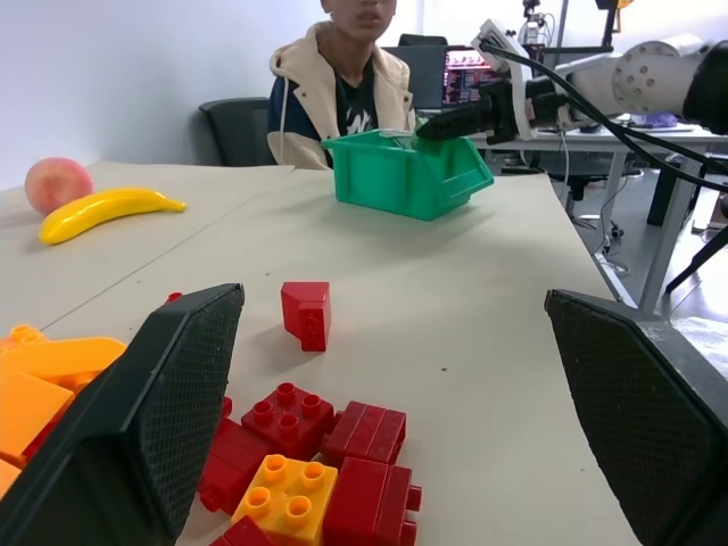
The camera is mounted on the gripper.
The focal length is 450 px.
[request] Work out whether pixel (639, 356) or pixel (257, 448) is the more distant one.
[reply] pixel (257, 448)
[request] Which is farther out, pixel (361, 170) or pixel (391, 411)?
[reply] pixel (361, 170)
[request] Estimate the camera's range to pixel (510, 232).
[reply] about 18.7 inches
[request] Tell me: pixel (372, 357) or pixel (418, 135), which is nearer the camera?
[reply] pixel (372, 357)
[request] How far is pixel (372, 357) from pixel (391, 411)?
[reply] about 2.7 inches
[request] Distance, pixel (257, 448) to pixel (418, 135)?
[reply] about 16.8 inches
